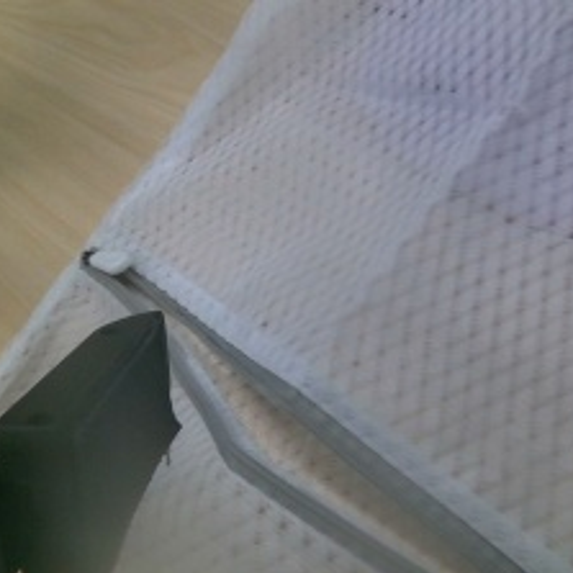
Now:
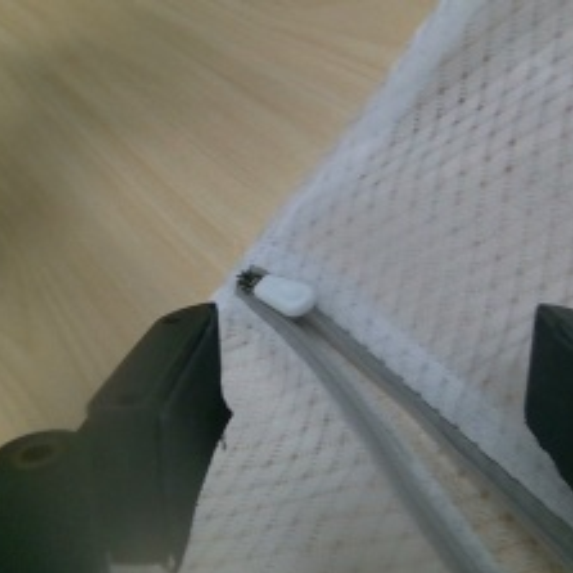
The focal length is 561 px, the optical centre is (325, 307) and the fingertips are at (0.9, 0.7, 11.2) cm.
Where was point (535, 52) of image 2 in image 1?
[275, 97]
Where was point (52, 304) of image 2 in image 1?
out of view
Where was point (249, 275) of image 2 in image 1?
[89, 252]
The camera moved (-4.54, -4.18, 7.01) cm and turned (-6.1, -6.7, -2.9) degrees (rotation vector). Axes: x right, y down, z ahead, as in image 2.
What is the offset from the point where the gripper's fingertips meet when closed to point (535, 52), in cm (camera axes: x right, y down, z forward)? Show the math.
In image 1: (275, 97)
Lens distortion: small
Corrected for the turn = (275, 97) rotated by (6.1, 6.7, 2.9) degrees = (353, 26)
Disparity in x = 353 − 535 = -182 px
Pixels from centre = 353 − 325 = 28 px
Depth = (focal length × move right − pixels from centre × move ahead) / disparity = (561 × (-4.54) − 28 × 7.01) / (-182) = (-2546.94 − 196.28) / (-182) = -2743.22 / (-182) = 15.1 cm
Right of the camera = (x − centre x) × depth / focal length = (535 − 325) × 15.1 / 561 = 5.7 cm
Down from the camera = (y − centre y) × depth / focal length = (52 − 307) × 15.1 / 561 = -6.9 cm
Offset = (right, down, depth) − fingertips = (5.7, -6.9, 15.1) − (0.9, 0.7, 11.2) = (4.8, -7.6, 3.9) cm
Is that point where the fingertips would close? no
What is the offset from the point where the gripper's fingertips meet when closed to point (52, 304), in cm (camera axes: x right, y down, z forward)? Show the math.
In image 1: out of view, so can't triangulate
Estimated depth ≈ 20.4 cm
Right of the camera = (x − centre x) × depth / focal length = (52 − 325) × 20.4 / 561 = -9.9 cm
Down from the camera = (y − centre y) × depth / focal length = (304 − 307) × 20.4 / 561 = -0.1 cm
Offset = (right, down, depth) − fingertips = (-9.9, -0.1, 20.4) − (0.9, 0.7, 11.2) = (-10.8, -0.8, 9.2) cm
Is that point where the fingertips would close? no
